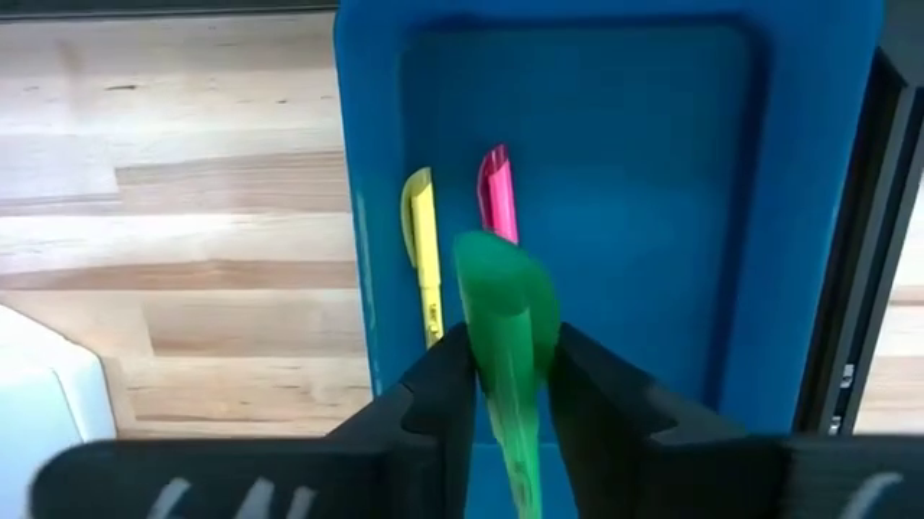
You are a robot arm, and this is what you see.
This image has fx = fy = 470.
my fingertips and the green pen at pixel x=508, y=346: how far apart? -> Roughly 1.8 centimetres.
